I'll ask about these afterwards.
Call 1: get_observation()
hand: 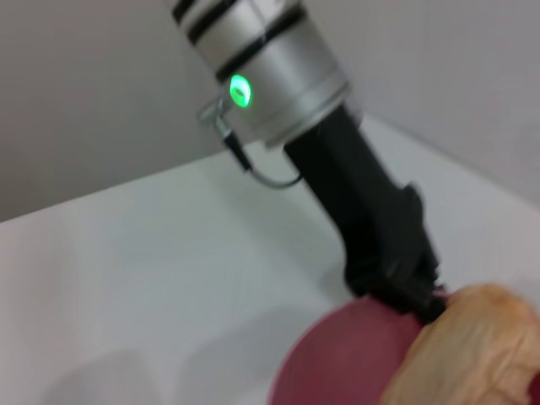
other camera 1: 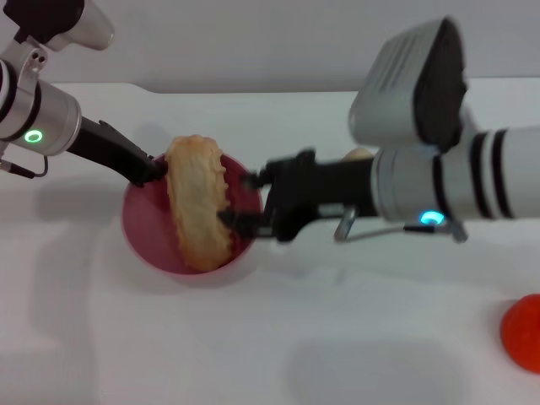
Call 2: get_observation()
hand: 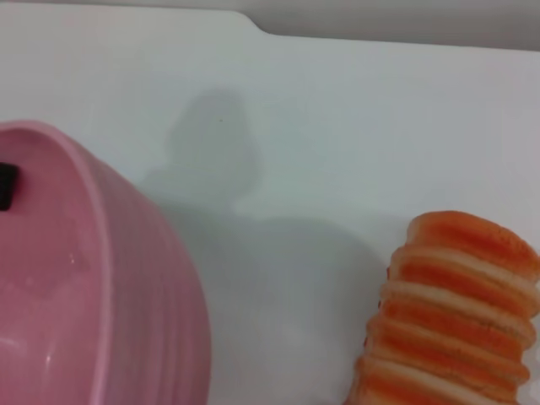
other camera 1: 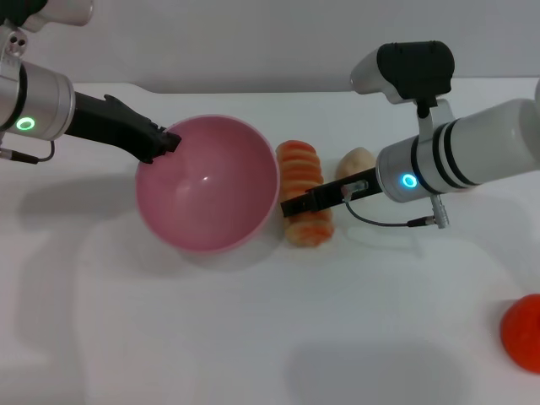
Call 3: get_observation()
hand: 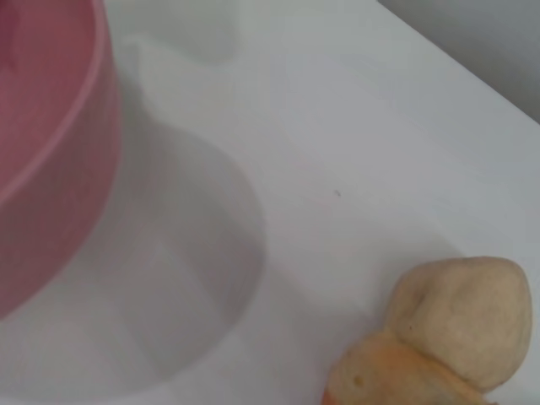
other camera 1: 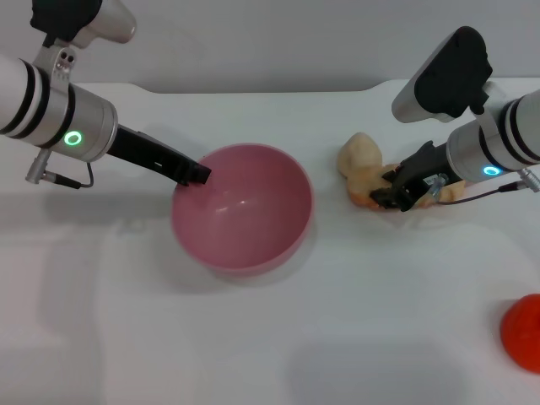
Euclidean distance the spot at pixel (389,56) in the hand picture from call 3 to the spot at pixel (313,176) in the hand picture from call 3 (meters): 0.101
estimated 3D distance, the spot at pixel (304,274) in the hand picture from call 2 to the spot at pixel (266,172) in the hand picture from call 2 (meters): 0.072
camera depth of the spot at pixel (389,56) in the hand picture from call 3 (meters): 0.304
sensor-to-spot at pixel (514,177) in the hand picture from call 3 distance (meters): 0.266
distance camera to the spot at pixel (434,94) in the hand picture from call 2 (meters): 0.282
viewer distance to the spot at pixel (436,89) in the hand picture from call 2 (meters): 0.284
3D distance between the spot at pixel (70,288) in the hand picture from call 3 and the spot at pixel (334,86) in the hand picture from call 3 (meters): 0.172
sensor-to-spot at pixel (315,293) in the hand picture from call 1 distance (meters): 0.440
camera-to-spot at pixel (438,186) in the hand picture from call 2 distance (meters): 0.251
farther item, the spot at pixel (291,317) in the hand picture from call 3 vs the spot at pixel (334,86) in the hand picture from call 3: spot at pixel (334,86) in the hand picture from call 3
